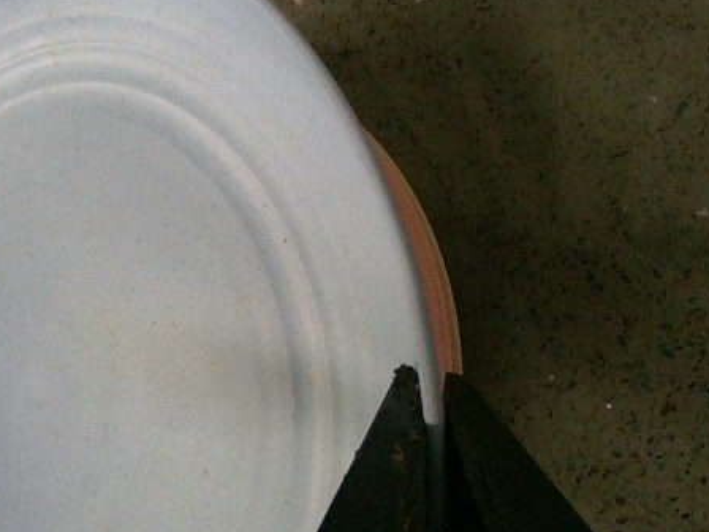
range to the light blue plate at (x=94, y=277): 15cm
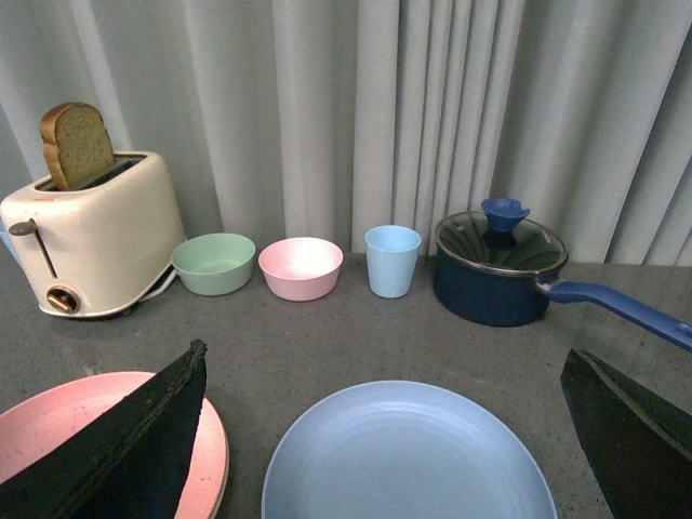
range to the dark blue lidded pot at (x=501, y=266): 50cm
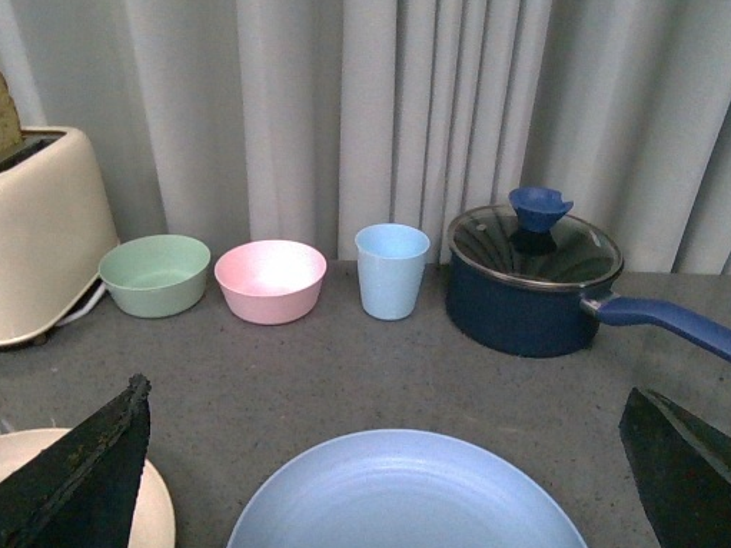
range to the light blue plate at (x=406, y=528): 38cm
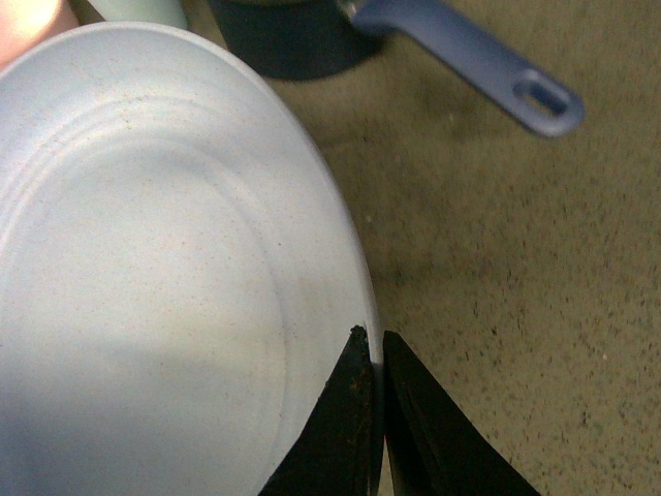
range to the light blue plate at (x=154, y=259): 14cm
